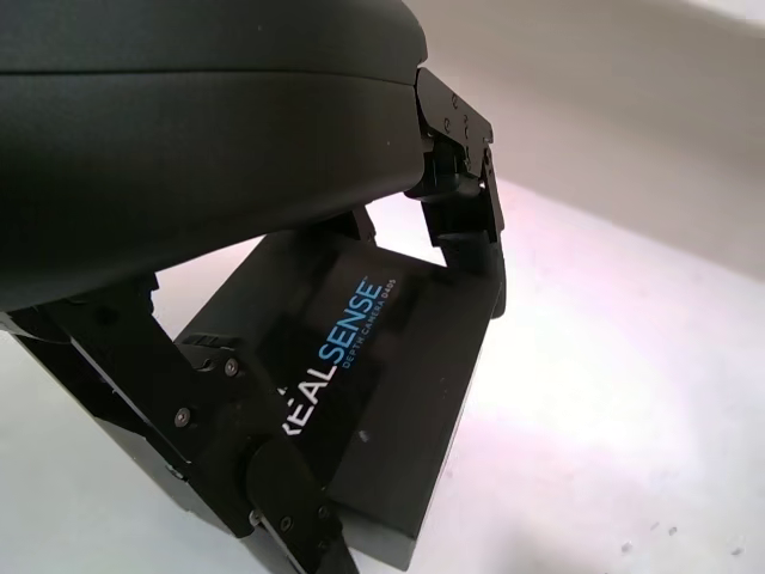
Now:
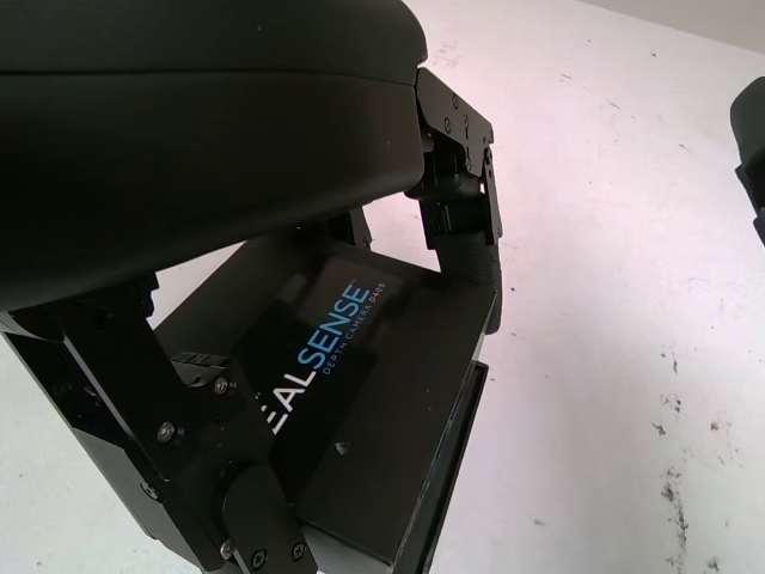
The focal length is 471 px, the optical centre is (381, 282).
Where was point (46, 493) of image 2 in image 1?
out of view
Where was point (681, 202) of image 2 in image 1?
out of view
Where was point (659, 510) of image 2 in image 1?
out of view
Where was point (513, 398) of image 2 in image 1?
out of view
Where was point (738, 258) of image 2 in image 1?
out of view
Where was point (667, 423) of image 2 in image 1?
out of view
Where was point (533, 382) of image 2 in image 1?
out of view
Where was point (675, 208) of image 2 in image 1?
out of view
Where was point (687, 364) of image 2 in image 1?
out of view
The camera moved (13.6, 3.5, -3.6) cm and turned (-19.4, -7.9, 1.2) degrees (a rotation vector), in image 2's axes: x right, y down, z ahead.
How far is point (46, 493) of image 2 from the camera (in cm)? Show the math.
Same point in image 1: out of view, so can't triangulate
Depth ≈ 17.3 cm
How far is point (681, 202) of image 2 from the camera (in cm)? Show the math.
Same point in image 1: out of view, so can't triangulate
Depth ≈ 37.1 cm
